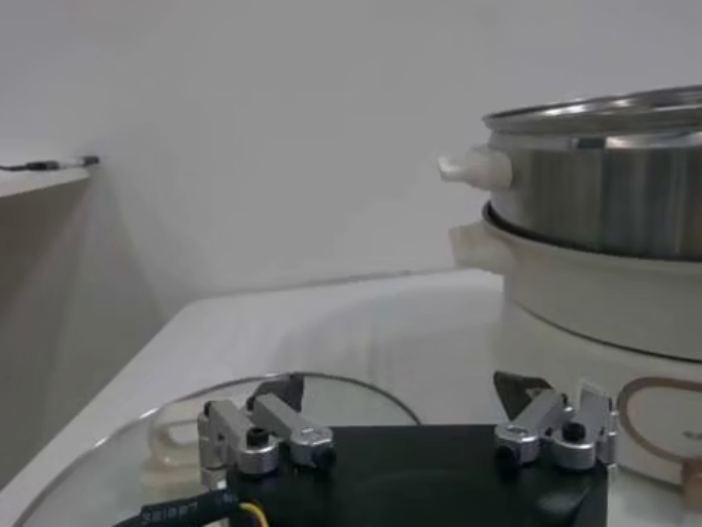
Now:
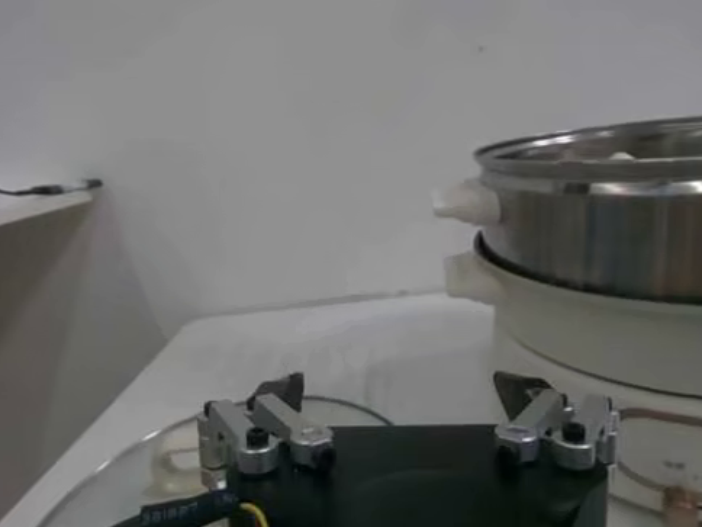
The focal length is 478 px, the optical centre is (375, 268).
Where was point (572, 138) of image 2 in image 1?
[584, 108]
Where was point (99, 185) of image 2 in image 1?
[96, 162]
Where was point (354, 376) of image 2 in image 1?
[357, 354]
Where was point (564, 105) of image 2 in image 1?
[573, 78]
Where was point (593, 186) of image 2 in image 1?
[609, 140]
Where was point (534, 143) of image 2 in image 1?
[545, 112]
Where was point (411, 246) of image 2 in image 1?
[414, 225]
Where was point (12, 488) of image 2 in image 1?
[13, 471]
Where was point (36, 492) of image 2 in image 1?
[32, 469]
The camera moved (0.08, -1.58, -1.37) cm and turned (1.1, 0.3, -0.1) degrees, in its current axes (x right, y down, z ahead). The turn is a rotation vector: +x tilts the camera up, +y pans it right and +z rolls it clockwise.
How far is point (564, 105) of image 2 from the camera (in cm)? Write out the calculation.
Same point in image 1: (573, 78)
Lens distortion: small
Without the rotation = (573, 78) rotated by (-1.1, -0.3, 0.1) degrees = (569, 89)
Parallax in y = 89 - 105 = -16 px
Pixels from centre = 89 - 268 = -179 px
Depth = (focal length × move down - pixels from centre × move ahead) / parallax = (478 × (-1.58) - (-179) × (-1.37)) / (-16) = (-755.24 - 245.23) / (-16) = -1000.47 / (-16) = 62.5 cm
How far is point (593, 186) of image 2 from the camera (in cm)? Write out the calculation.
Same point in image 1: (609, 140)
Lens distortion: small
Without the rotation = (609, 140) rotated by (-1.1, -0.3, 0.1) degrees = (605, 150)
Parallax in y = 150 - 186 = -36 px
Pixels from centre = 150 - 268 = -118 px
Depth = (focal length × move down - pixels from centre × move ahead) / parallax = (478 × (-1.58) - (-118) × (-1.37)) / (-36) = (-755.24 - 161.66) / (-36) = -916.9 / (-36) = 25.5 cm
